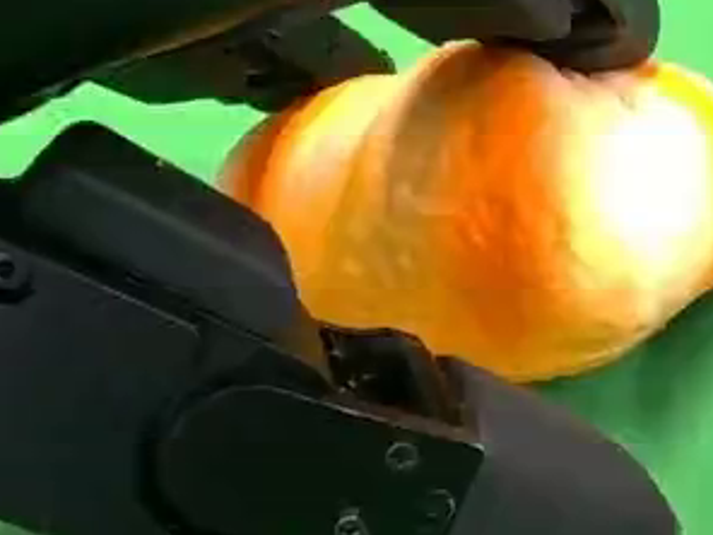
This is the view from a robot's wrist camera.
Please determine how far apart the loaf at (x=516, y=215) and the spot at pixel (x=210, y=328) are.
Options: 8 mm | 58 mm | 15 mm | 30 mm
58 mm
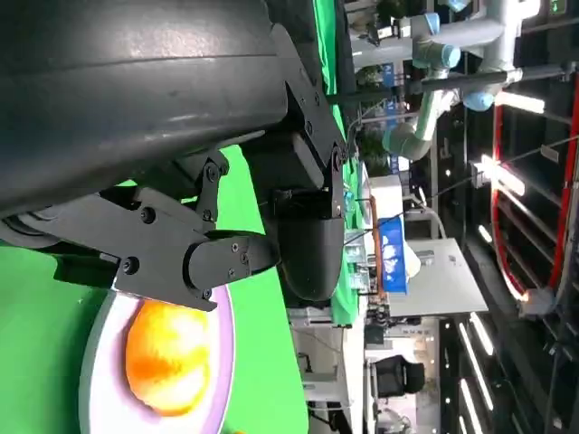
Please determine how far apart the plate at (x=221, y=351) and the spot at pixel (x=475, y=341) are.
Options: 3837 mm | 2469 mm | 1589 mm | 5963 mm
5963 mm
